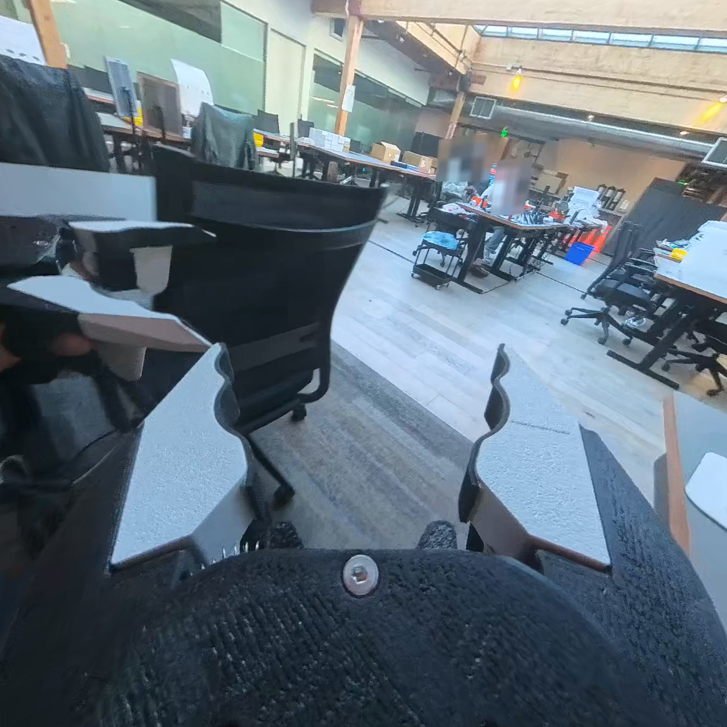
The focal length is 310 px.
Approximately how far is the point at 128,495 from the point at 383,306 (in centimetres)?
254.6

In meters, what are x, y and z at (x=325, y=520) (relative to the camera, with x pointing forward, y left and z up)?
(1.059, 0.132, -0.543)

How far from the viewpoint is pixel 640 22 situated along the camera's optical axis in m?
3.643

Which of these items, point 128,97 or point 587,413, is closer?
point 587,413

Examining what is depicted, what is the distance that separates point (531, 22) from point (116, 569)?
22.041 feet

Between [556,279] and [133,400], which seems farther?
[556,279]

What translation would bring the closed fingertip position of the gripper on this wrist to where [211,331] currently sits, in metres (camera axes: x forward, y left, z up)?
(0.453, 0.302, 0.051)

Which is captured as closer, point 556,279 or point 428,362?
point 428,362

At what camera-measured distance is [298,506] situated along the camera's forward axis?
1072mm

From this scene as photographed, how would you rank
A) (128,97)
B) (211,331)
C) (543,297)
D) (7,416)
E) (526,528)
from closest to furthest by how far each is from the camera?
(526,528), (211,331), (7,416), (128,97), (543,297)

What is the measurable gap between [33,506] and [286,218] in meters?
1.135

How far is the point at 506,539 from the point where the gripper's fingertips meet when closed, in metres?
0.107

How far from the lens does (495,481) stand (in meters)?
0.069

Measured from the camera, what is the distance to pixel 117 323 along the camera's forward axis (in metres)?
0.165

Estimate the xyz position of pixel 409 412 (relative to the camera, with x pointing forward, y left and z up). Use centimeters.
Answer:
(158.6, -23.7, -25.7)

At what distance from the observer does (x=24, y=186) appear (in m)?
0.888

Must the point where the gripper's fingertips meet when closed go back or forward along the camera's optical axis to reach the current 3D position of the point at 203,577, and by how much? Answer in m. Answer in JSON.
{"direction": "back", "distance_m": 0.103}

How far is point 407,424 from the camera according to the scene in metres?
1.517

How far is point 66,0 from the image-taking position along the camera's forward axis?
4.001 metres

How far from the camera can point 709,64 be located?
14.553 feet

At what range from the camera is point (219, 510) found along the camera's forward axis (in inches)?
2.52

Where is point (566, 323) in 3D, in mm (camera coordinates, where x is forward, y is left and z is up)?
(3264, -2174, 423)

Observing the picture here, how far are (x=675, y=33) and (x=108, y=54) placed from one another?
24.482ft

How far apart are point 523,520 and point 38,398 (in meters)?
1.663

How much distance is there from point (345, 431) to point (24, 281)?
1282 mm

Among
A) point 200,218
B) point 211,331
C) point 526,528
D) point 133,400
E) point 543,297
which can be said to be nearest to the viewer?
point 526,528

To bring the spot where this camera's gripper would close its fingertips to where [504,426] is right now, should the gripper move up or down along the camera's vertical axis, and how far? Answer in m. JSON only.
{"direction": "down", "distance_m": 0.031}
